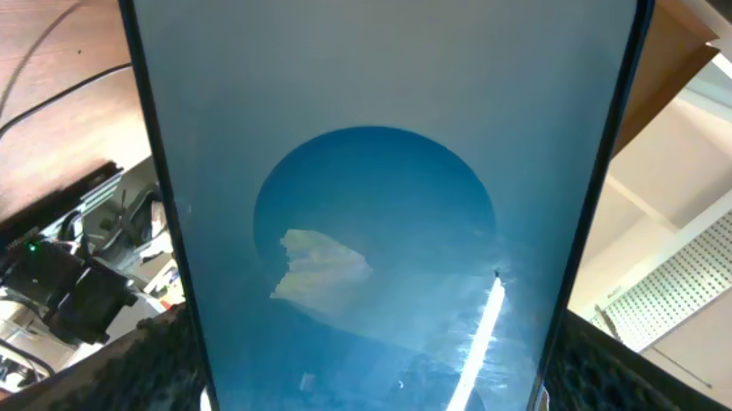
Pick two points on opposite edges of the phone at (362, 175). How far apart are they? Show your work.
Actual size: about 7.6 cm
Edge pixels: (159, 175), (604, 175)
Apparent size = 604 - 159 = 445 px
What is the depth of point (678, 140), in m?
1.932
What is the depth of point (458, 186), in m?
0.074
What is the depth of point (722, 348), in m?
1.947
